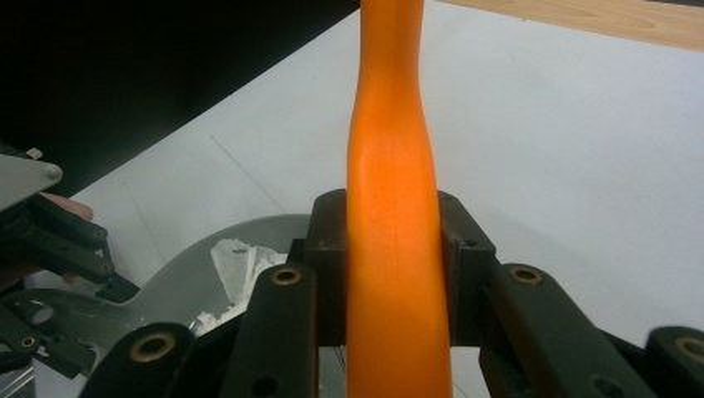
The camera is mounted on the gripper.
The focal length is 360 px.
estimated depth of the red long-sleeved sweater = not visible
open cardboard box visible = false
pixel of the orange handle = (391,206)
